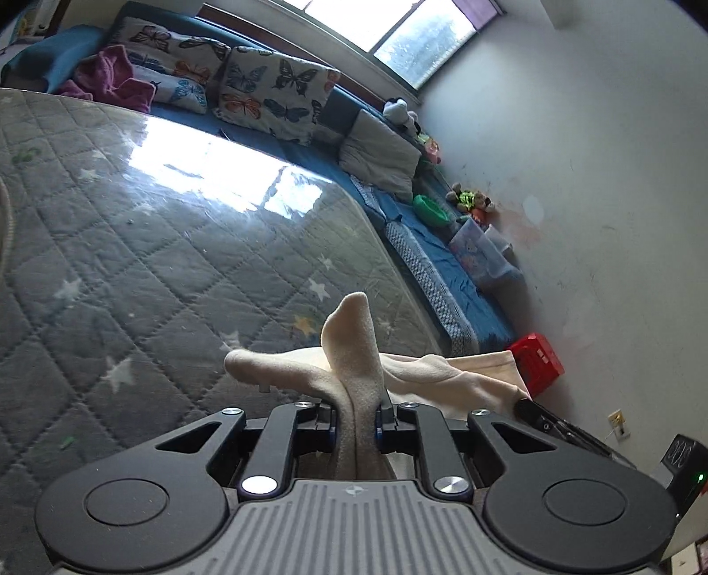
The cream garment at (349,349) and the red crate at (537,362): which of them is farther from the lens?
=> The red crate, I'd say.
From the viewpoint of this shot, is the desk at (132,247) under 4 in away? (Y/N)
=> N
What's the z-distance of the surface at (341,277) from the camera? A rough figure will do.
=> The depth is 37 cm.
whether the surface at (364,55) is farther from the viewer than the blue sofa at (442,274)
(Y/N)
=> Y
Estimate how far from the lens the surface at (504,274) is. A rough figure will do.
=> Around 174 cm.
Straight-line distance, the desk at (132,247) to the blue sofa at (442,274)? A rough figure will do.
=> They're about 150 cm apart.
